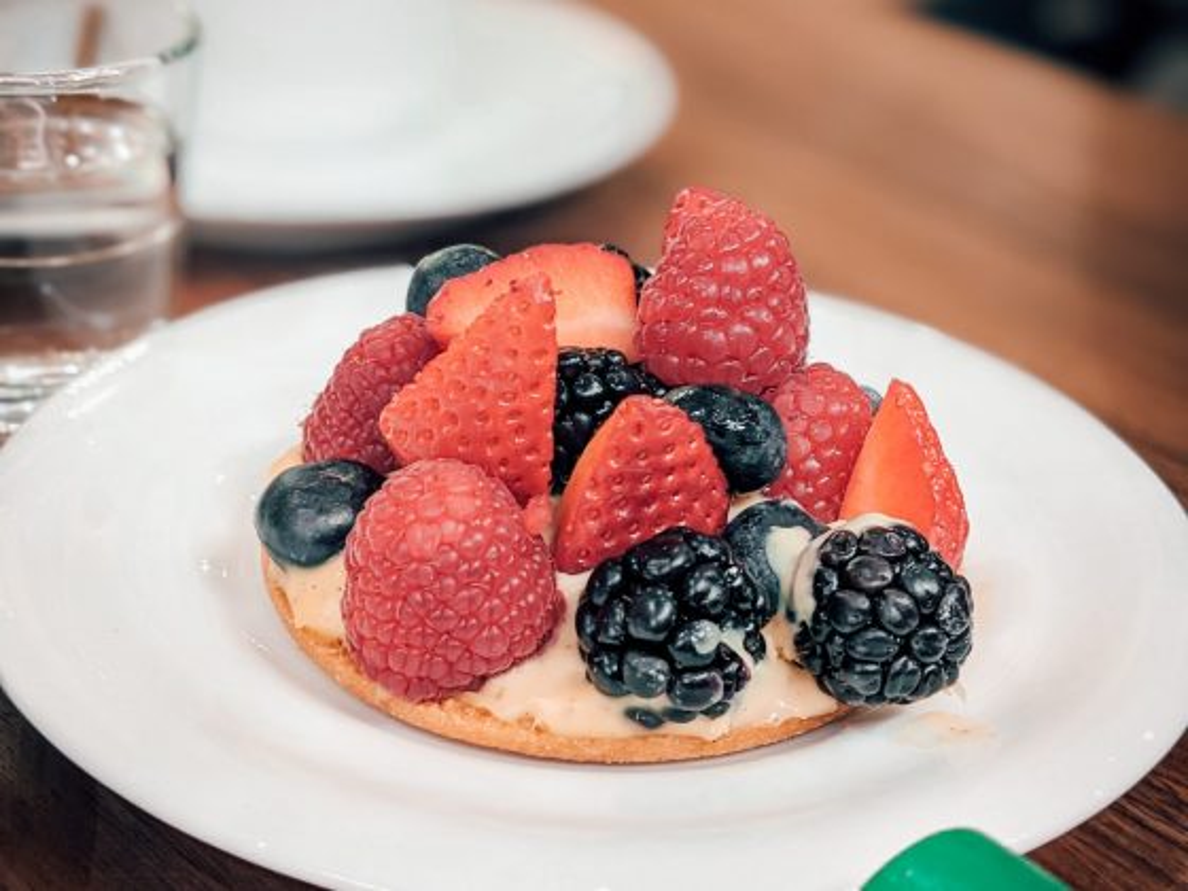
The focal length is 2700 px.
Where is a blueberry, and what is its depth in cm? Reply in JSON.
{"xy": [312, 510], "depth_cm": 33.6}
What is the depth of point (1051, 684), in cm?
32.9
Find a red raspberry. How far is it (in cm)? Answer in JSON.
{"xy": [444, 582], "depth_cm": 31.5}
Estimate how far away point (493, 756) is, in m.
0.319
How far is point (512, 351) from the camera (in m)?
0.328
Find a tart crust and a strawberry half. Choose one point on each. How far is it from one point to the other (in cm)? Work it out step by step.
Tart crust: at (522, 732), depth ≈ 32.0 cm
Strawberry half: at (488, 395), depth ≈ 32.9 cm
Difference in the image plane ≈ 4.0 cm
Depth difference = 32.9 - 32.0 = 0.9 cm
Distance = sqrt(difference in the image plane^2 + depth difference^2) = sqrt(4.0^2 + 0.9^2) = 4.1 cm
